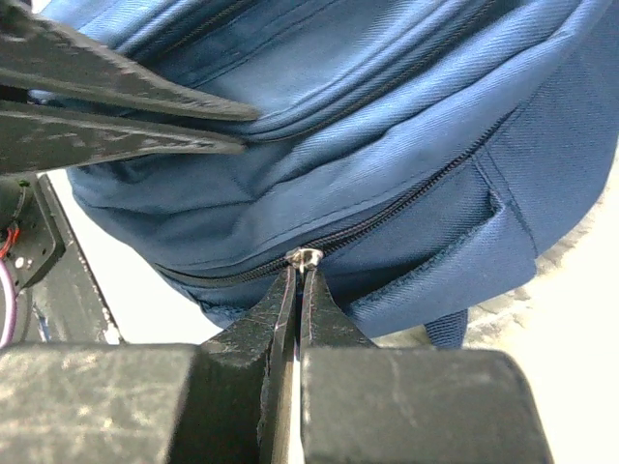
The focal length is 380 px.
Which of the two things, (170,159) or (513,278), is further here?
(513,278)

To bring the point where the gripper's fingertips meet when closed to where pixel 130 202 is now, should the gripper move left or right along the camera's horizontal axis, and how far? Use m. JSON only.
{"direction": "left", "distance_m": 0.061}

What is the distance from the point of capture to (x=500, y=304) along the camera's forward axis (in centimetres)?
19.0

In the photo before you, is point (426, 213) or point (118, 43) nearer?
point (118, 43)

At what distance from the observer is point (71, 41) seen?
0.313ft

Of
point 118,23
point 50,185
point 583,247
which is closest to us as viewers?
point 118,23

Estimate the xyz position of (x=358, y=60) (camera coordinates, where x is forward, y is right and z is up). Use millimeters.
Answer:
(120, 13, 54)

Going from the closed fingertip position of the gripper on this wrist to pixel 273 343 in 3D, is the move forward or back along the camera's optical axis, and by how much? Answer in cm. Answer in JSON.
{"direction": "back", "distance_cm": 7.2}

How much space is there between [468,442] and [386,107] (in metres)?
0.110

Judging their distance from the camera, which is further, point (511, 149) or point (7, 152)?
point (511, 149)

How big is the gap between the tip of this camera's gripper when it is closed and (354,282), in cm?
2.1

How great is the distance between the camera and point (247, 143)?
0.450ft

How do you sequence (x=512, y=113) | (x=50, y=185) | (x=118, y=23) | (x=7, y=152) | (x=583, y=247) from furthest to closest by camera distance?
(x=50, y=185) → (x=583, y=247) → (x=512, y=113) → (x=118, y=23) → (x=7, y=152)

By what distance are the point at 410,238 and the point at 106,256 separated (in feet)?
0.929

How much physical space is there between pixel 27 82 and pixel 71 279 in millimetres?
296

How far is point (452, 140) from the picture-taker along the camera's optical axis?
12.1 centimetres

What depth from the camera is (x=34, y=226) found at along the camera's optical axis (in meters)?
0.372

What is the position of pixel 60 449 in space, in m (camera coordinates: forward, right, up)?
(0.029, -0.020, -0.017)

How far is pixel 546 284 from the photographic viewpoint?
0.602 ft

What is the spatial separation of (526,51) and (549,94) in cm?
3.7

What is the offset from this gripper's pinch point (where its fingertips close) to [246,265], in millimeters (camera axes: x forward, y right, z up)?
(-7, -21, 5)

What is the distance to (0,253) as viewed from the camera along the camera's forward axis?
1.229 ft

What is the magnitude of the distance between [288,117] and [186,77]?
0.039 metres

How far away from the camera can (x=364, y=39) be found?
0.390 ft

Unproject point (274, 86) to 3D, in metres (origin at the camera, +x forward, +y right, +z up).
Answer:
(0.134, -0.015, 0.051)

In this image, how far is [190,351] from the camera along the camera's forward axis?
0.033m
